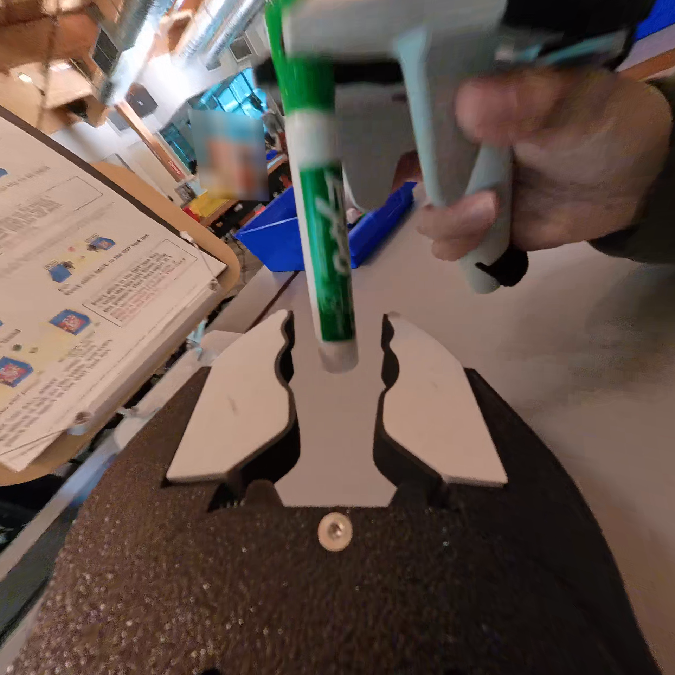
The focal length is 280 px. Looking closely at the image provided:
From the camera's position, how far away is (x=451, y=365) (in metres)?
0.093

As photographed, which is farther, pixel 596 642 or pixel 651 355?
pixel 651 355

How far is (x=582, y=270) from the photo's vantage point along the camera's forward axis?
228 mm

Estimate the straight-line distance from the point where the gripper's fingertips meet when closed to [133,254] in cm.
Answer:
33.2

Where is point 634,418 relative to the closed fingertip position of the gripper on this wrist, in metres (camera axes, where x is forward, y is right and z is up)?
(0.007, 0.158, -0.053)

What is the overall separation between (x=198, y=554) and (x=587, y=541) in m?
0.068

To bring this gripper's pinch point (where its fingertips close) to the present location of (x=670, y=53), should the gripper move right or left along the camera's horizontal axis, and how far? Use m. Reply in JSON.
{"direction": "right", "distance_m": 0.431}

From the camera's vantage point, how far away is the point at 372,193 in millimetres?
135

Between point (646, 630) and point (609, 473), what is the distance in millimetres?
58

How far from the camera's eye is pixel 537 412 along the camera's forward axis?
0.175 metres

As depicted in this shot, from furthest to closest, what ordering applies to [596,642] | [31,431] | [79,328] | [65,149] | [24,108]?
[24,108] > [65,149] > [79,328] > [31,431] > [596,642]

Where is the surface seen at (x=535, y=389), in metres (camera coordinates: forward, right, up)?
(0.185, 0.129, -0.034)

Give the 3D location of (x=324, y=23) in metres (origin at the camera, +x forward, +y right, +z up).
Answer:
(0.065, -0.003, 0.072)

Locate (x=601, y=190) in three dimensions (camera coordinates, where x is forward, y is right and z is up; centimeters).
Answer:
(12.4, 11.6, 6.5)

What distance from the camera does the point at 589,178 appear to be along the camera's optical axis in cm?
12.0

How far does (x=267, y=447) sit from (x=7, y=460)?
0.318 m

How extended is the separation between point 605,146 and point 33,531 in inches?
26.30

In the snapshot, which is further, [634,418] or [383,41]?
[634,418]

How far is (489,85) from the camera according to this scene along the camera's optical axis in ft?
0.264

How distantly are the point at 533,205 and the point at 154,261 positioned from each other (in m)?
0.390

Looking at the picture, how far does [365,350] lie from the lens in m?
0.294

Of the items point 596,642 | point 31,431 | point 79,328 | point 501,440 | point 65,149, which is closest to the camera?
point 596,642

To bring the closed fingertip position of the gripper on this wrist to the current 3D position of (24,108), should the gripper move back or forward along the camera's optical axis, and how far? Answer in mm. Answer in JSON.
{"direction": "forward", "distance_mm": 4195}

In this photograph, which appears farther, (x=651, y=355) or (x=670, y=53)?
(x=670, y=53)

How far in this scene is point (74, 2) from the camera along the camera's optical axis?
3.784 meters

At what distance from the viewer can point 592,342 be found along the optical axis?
0.613 feet

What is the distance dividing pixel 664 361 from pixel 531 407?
7.2 cm
